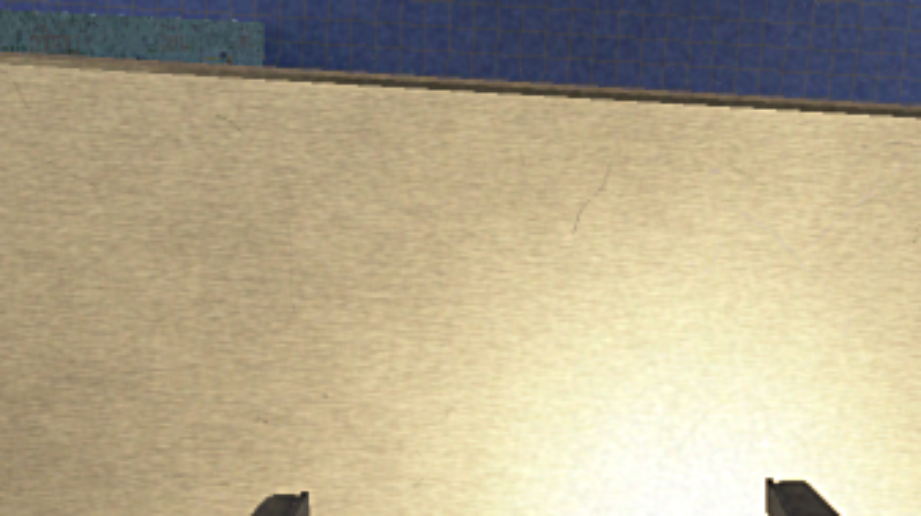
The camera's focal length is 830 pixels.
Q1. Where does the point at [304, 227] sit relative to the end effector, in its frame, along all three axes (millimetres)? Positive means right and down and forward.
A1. [-66, -32, 91]

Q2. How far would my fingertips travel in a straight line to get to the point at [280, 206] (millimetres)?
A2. 123

